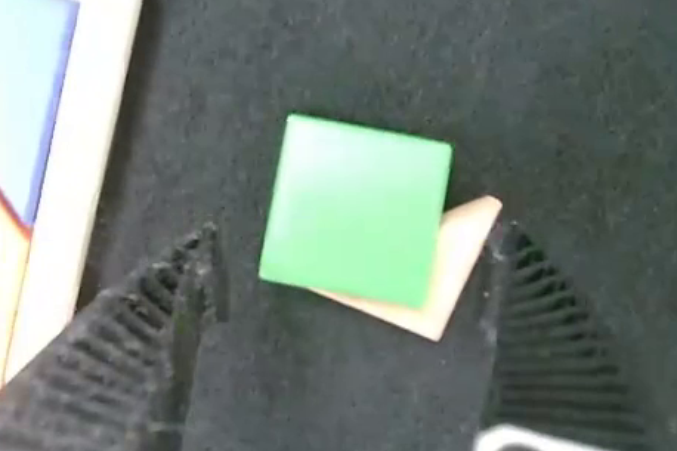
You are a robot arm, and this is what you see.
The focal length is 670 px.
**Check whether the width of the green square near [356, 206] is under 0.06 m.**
yes

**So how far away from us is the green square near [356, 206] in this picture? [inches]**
5.4 in

